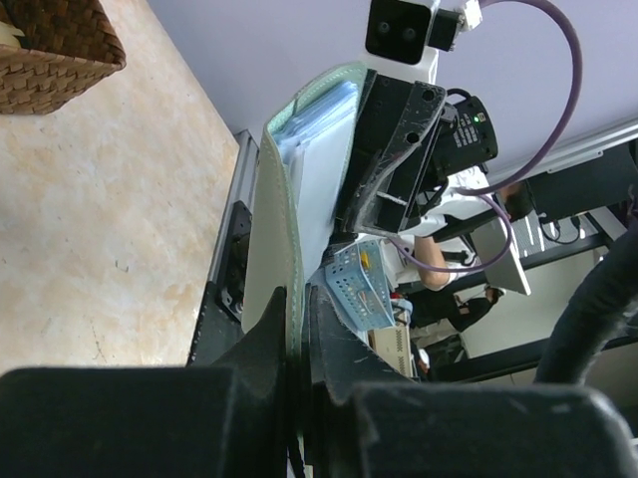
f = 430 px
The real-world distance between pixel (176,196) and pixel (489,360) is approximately 436 cm.
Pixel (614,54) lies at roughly 71 cm from the camera.
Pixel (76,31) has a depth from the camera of 33 cm.
